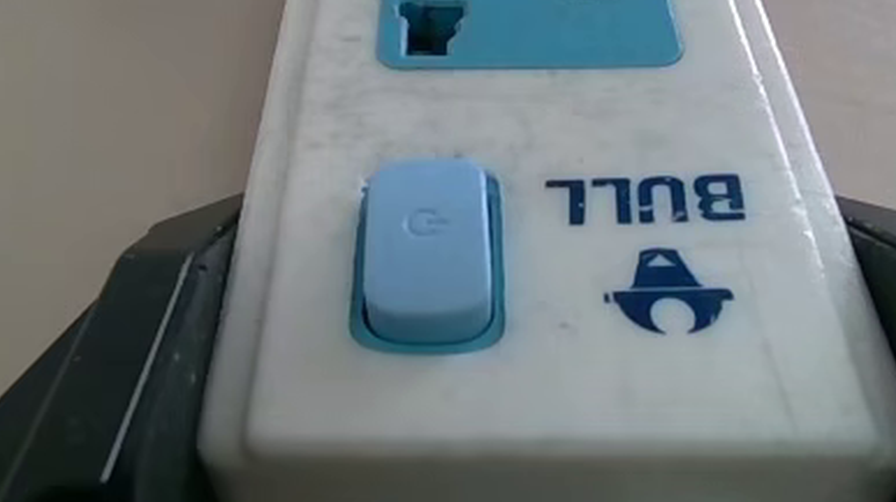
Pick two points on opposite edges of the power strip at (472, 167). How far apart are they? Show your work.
Actual size ≈ 5.9 cm
Edges: (236, 253), (778, 58)
Size in the image = √((778 − 236)² + (253 − 58)²) = 576 px
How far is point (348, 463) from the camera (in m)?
0.07
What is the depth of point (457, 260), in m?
0.07
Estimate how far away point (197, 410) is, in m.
0.07
